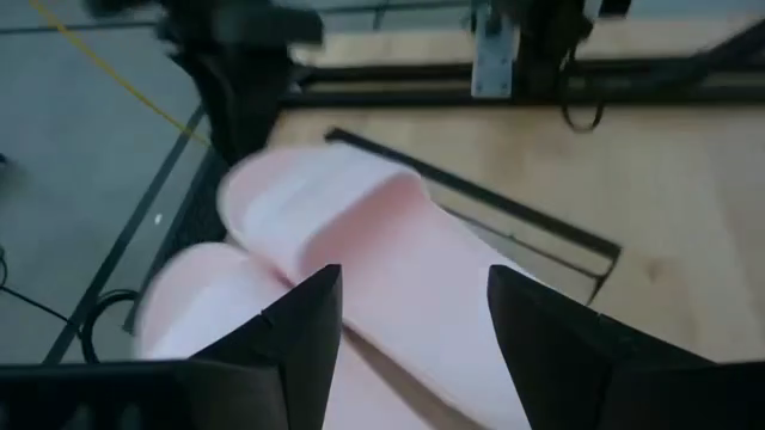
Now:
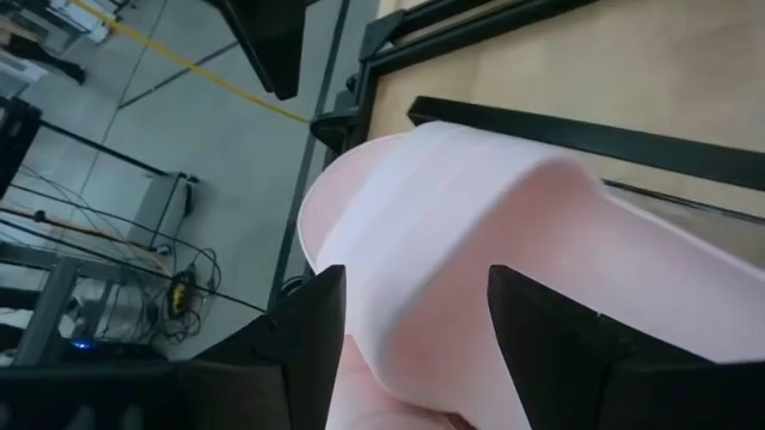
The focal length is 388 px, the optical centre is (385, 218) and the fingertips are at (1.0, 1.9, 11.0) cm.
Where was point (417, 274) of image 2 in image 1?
[304, 234]
